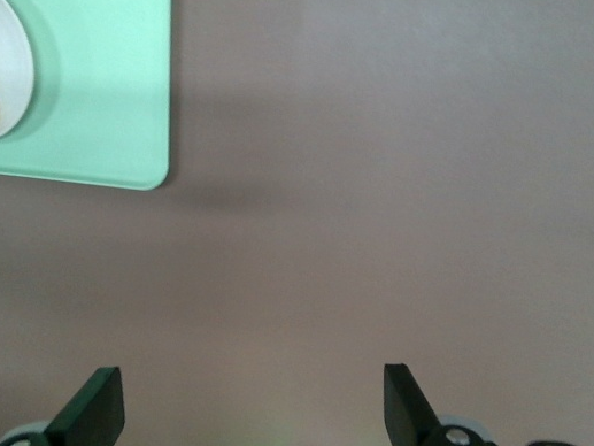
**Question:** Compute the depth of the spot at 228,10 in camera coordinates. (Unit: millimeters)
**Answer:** About 474 millimeters.

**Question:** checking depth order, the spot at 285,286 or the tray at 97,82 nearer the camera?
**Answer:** That's the tray at 97,82.

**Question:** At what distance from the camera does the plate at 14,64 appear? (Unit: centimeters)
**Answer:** Roughly 50.0 centimeters.

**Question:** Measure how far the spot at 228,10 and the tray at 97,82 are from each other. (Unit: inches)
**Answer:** My estimate is 6.9 inches.

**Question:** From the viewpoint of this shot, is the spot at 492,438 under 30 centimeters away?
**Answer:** No

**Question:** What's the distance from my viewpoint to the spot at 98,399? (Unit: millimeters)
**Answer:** Depth: 129 millimeters.

